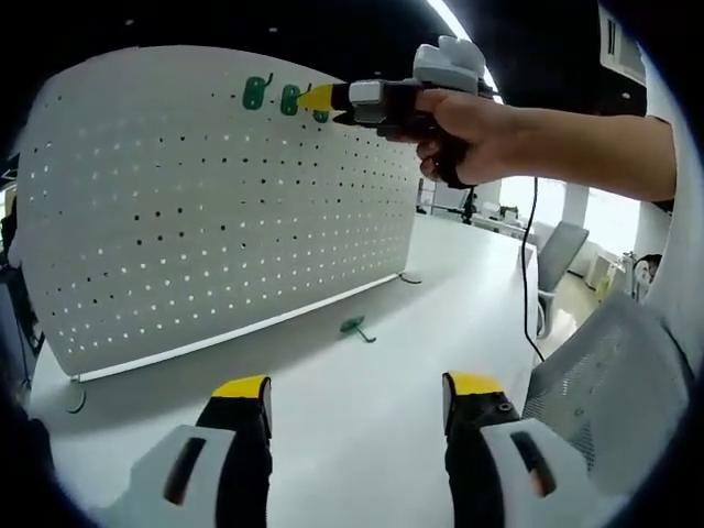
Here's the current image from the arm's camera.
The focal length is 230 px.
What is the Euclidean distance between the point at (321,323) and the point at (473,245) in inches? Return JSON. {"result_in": 37.5}
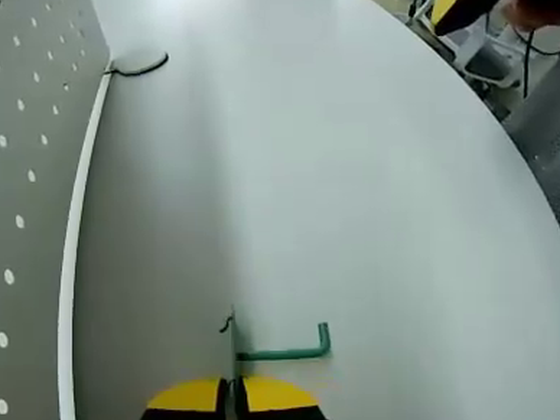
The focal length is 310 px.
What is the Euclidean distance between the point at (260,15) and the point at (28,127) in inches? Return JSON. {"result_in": 11.6}
